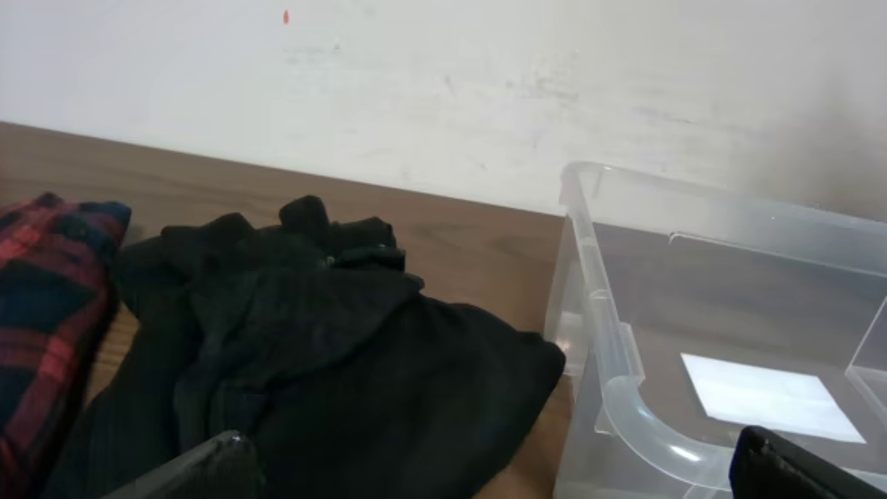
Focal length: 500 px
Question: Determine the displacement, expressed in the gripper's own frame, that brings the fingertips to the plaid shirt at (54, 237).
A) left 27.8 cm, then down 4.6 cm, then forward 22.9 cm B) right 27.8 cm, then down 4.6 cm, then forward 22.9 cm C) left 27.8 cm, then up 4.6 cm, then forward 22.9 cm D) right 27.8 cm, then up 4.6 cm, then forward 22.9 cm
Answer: A

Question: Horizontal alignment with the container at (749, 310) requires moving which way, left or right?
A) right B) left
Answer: A

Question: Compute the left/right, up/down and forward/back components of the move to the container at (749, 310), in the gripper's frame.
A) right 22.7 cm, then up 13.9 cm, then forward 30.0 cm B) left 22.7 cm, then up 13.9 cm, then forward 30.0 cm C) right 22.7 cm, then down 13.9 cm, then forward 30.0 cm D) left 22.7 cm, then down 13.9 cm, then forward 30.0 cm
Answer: C

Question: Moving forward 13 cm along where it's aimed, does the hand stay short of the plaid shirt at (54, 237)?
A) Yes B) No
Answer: A

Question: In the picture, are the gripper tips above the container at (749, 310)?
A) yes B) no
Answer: B

